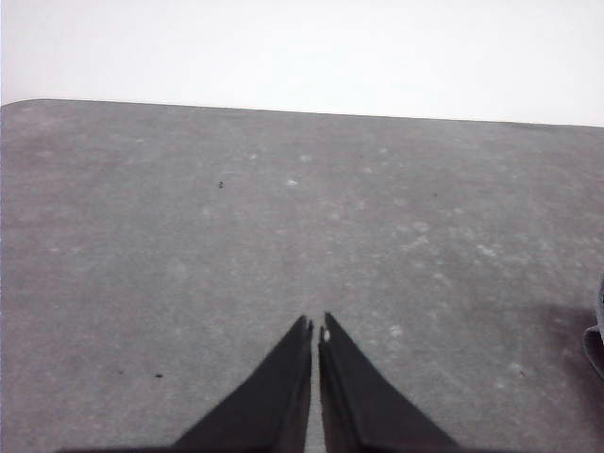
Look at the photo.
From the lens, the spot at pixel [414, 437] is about 2.8 in away.
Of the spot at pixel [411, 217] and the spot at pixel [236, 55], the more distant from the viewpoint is the spot at pixel [236, 55].
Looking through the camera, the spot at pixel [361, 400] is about 3.2 in away.
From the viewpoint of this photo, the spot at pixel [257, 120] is 26.2 in away.
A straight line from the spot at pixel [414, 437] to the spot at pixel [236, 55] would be 26.6 in long.
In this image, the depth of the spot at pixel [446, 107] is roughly 28.2 in.
